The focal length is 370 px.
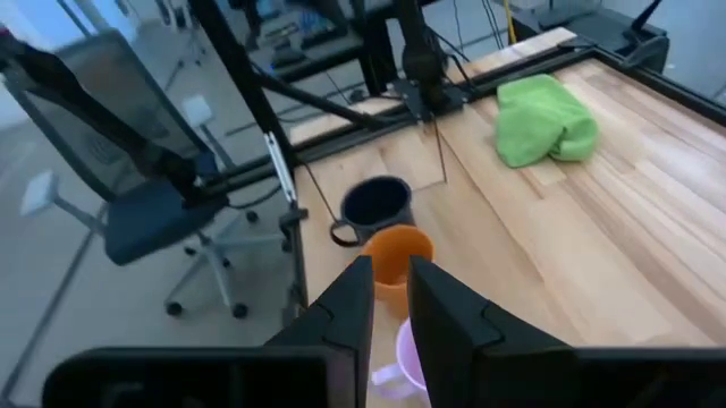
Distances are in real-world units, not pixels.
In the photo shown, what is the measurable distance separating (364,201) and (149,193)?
142.9 centimetres

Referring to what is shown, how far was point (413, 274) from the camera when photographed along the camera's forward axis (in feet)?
0.32

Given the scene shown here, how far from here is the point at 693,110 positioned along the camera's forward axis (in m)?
0.63

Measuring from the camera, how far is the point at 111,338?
1.83 m

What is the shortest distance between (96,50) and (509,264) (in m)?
1.66

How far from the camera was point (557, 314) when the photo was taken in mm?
461

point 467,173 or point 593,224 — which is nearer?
point 593,224

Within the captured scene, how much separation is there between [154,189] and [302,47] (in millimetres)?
948

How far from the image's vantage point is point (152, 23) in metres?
5.20

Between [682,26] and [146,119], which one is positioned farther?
[682,26]

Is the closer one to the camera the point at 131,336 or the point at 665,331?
the point at 665,331

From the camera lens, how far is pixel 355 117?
2.656 feet

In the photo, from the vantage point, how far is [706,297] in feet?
1.40

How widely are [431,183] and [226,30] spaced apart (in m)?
0.46

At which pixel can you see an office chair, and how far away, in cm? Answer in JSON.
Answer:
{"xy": [160, 215], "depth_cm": 146.0}

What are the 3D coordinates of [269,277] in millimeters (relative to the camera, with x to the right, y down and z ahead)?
(-454, 346, 1809)

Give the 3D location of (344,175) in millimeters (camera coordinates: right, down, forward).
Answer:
(-37, -68, 789)

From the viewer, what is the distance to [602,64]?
0.80 meters
